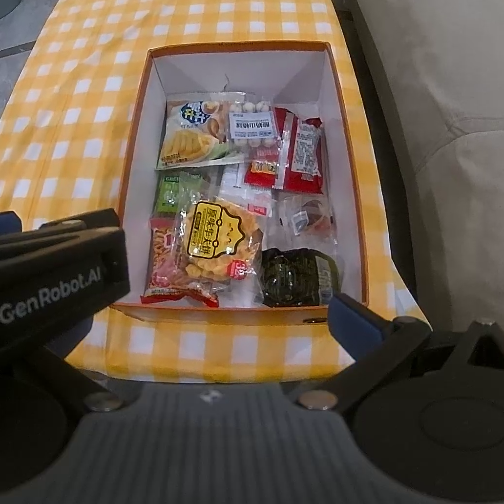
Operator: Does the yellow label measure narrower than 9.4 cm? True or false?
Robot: true
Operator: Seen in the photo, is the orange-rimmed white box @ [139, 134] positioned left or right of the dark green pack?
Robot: left
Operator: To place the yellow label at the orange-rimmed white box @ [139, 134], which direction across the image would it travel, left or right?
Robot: left
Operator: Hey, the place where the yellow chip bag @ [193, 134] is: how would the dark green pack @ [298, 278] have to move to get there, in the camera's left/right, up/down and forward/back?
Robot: 10.5 cm to the left / 15.3 cm up / 7.1 cm forward
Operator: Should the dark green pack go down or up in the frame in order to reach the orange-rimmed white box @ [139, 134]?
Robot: up
